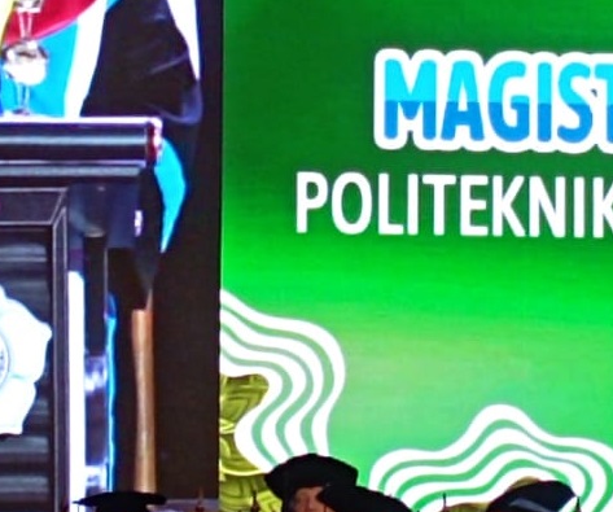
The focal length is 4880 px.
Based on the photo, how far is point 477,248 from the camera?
13792 mm

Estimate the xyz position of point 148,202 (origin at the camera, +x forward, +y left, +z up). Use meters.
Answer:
(13.66, 0.44, 0.15)

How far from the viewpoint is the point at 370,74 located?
13.8 metres

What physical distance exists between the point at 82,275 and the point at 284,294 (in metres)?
0.57

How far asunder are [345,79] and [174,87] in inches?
19.1

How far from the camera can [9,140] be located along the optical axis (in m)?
13.6

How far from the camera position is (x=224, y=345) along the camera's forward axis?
13.6 m

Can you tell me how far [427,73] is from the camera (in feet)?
45.4

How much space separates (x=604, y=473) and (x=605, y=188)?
83 centimetres

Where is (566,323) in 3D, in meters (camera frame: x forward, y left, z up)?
(13.75, -0.73, -0.19)

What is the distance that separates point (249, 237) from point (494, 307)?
719 millimetres

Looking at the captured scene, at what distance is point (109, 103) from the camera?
13.7m

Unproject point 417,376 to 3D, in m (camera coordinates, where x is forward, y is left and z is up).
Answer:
(13.67, -0.31, -0.34)

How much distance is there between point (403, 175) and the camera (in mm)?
13828

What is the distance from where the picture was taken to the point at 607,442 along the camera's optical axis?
13.7 m

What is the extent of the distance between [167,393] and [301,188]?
27.7 inches

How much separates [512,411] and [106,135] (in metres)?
1.38

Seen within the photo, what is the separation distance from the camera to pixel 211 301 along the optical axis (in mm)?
13642
